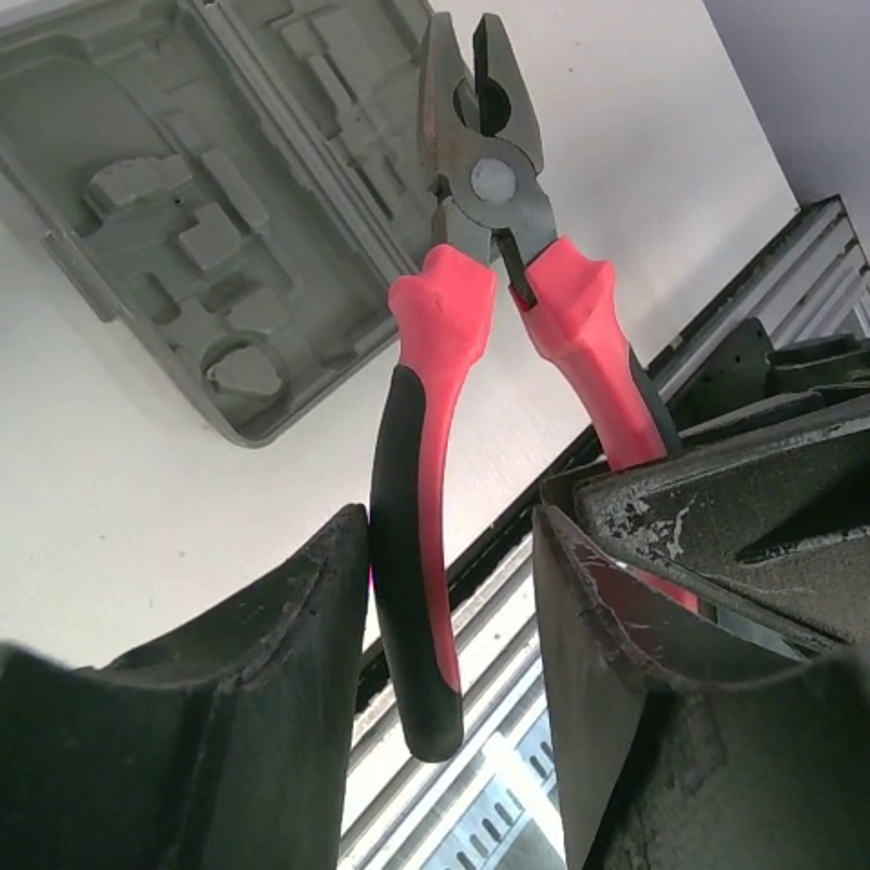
Splitting the image down the middle and listing items per half, on which half's list, right or left, does the grey case near 211,153 appear?
Left
Would someone who claims the grey case near 211,153 lies right of the image centre be mistaken?
Yes
